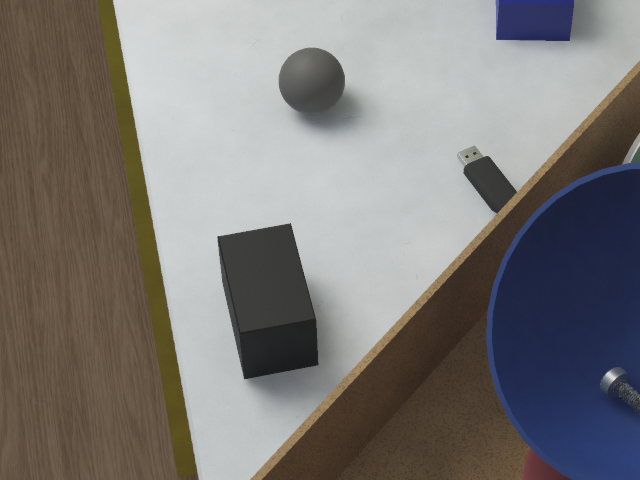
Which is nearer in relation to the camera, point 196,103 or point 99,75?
point 196,103

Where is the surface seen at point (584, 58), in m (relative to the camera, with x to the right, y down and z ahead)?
(0.163, -0.112, 1.091)

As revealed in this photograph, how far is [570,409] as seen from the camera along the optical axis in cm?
88.2

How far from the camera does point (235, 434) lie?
928 millimetres

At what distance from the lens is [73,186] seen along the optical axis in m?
2.10

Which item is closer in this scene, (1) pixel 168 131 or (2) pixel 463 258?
(2) pixel 463 258

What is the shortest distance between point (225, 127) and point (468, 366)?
224 millimetres

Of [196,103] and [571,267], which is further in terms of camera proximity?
[196,103]

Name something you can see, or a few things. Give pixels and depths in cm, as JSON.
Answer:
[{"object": "ball", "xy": [311, 80], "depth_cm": 103.7}, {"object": "box", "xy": [268, 301], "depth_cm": 92.8}]

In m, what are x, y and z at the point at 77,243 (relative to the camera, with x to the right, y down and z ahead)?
(-0.280, 0.004, 2.047)

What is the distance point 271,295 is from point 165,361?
2.522 feet

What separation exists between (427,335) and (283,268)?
3.44 inches

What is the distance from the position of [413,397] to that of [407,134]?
189 millimetres

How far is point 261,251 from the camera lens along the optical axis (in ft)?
3.11

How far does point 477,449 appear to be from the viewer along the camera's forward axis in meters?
0.92

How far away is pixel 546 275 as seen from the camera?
0.89 meters

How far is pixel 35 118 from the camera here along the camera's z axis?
217.0cm

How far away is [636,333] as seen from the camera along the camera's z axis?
0.89m
